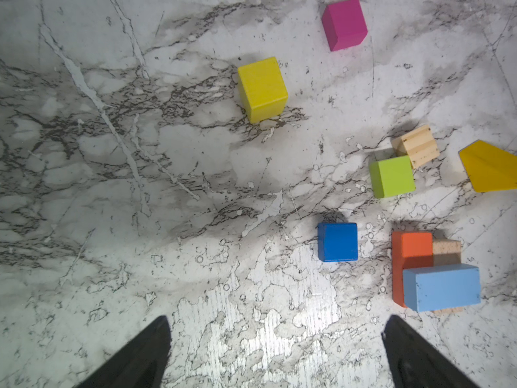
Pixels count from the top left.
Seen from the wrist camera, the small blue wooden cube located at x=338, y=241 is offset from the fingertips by 5.3 cm right.
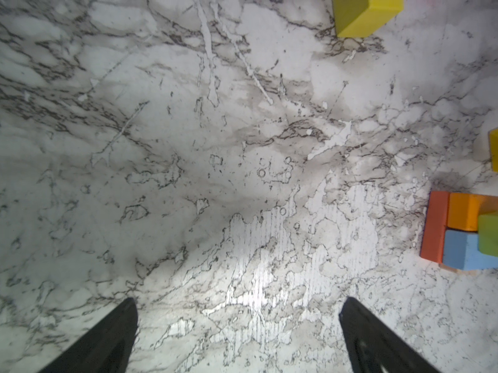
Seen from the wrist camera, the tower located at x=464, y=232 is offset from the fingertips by 18.7 cm right.
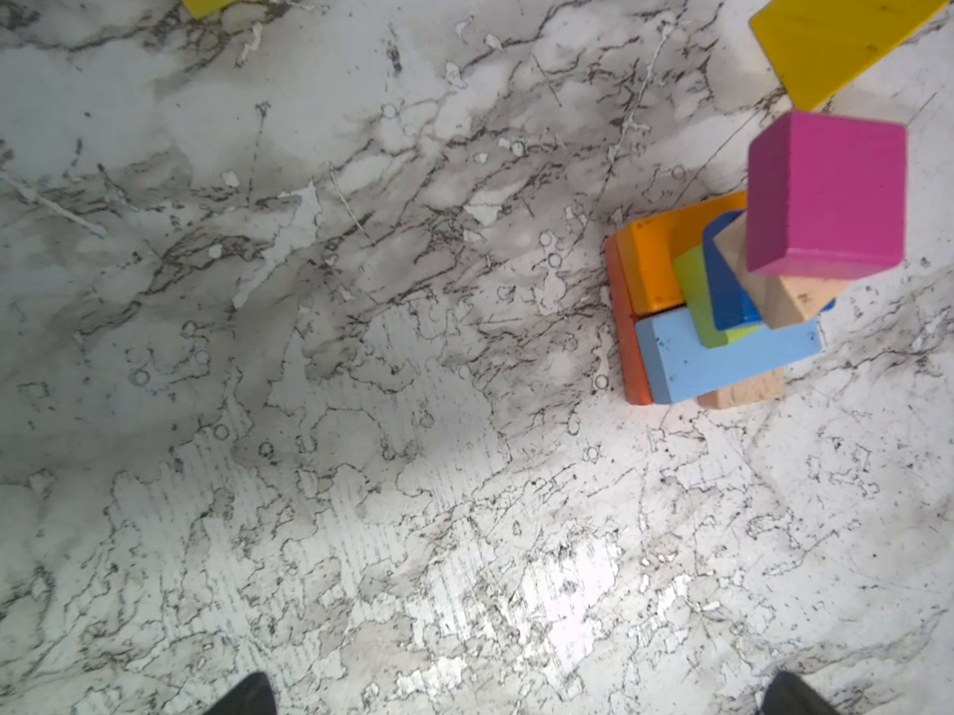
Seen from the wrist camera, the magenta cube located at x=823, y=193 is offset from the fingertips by 6.9 cm right.
